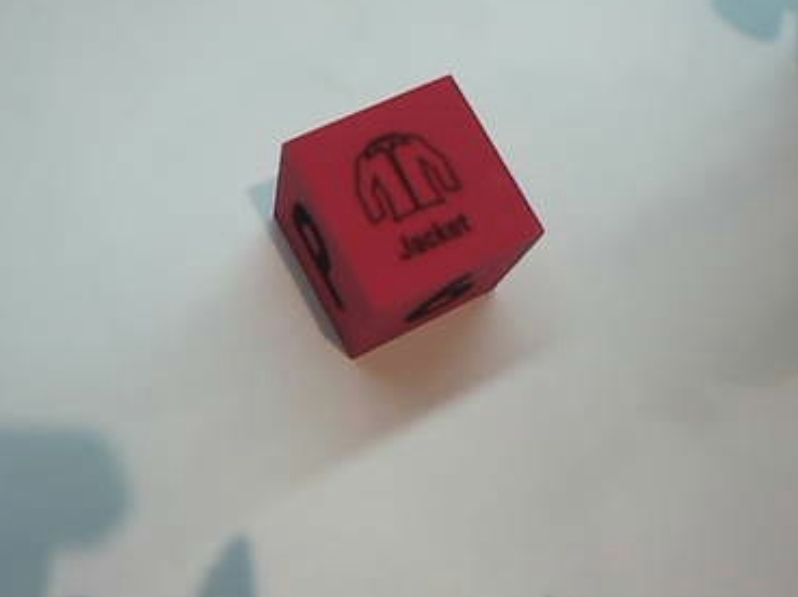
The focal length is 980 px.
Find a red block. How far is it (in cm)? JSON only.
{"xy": [405, 217], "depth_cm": 24.8}
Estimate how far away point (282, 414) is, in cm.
27.8
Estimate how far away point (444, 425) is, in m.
0.285
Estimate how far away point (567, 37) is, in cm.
33.7
